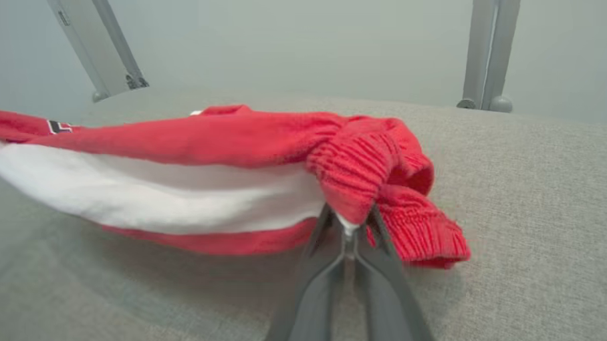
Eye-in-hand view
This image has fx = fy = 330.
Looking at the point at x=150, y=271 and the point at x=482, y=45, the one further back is the point at x=482, y=45.
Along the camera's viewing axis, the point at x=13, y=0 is 76 cm out.
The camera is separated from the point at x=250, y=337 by 18 cm.
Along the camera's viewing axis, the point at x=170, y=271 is 23 cm out.
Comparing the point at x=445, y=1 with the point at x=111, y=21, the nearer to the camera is the point at x=445, y=1.
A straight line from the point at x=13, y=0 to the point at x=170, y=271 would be 88 cm long.
